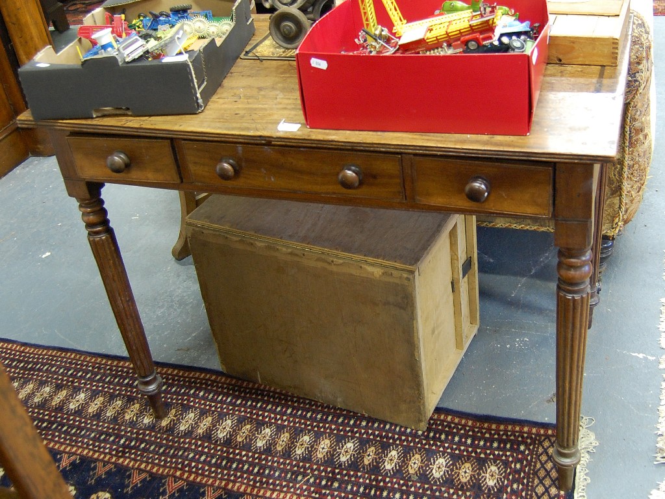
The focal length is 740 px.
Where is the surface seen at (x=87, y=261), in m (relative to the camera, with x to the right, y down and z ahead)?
(-0.87, 0.04, 2.63)

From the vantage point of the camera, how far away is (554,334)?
2.05 meters

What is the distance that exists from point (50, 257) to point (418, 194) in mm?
1795

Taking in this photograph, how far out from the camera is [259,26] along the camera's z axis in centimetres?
187

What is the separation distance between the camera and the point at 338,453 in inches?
70.4

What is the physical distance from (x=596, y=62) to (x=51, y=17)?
303 cm

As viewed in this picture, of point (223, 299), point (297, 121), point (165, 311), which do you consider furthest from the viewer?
point (165, 311)

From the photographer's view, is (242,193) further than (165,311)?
No

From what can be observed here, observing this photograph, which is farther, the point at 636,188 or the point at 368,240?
the point at 636,188

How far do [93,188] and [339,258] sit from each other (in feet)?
1.87

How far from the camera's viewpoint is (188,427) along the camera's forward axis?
1.92m

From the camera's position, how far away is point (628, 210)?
6.98 feet

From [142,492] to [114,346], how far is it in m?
0.60

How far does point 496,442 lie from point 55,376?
1.27 meters

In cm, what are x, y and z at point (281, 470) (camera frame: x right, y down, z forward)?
(-12, 53, 177)

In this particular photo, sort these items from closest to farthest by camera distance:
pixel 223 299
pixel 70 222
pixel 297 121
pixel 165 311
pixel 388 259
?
pixel 297 121, pixel 388 259, pixel 223 299, pixel 165 311, pixel 70 222

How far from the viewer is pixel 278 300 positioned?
1.83 meters

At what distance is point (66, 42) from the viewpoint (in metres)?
3.71

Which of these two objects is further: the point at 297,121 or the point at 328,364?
the point at 328,364

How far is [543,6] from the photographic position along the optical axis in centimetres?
141

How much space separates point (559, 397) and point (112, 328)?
4.64 ft

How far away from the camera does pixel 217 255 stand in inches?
73.2

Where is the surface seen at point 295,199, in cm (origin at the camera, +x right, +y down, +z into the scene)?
(-7, -10, 144)
